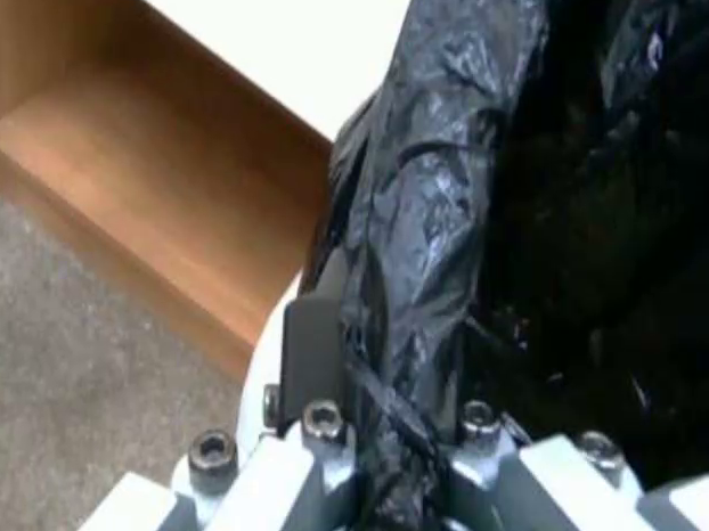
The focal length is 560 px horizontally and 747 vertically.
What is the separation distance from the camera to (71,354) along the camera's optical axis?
54.5 centimetres

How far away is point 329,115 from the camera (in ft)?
1.356

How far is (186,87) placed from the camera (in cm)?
72.0

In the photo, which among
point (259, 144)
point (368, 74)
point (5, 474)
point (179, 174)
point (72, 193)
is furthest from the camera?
point (259, 144)

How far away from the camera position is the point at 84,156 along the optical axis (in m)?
0.594

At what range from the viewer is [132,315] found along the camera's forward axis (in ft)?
1.956

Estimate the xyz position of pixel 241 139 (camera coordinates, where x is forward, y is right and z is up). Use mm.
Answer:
(712, -147, 121)

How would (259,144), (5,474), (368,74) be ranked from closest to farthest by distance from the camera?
(368,74)
(5,474)
(259,144)

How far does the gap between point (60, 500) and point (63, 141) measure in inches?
11.52

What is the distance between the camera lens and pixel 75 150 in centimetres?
59.2

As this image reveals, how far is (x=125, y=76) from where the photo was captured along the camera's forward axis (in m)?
0.683

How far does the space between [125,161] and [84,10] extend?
5.51 inches

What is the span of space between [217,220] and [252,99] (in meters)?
0.194

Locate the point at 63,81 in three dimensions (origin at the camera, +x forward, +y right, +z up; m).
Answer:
(0.635, -0.344, 0.163)

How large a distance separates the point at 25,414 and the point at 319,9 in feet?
1.269

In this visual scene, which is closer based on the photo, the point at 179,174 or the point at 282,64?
the point at 282,64

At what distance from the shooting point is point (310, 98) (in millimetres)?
412

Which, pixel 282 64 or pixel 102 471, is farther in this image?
pixel 102 471

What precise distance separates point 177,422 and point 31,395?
0.139 meters

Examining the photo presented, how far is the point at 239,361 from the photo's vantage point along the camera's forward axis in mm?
590

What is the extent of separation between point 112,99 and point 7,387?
11.22 inches

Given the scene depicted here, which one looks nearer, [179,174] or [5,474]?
[5,474]

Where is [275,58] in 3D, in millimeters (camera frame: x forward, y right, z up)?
(406, -59, 113)
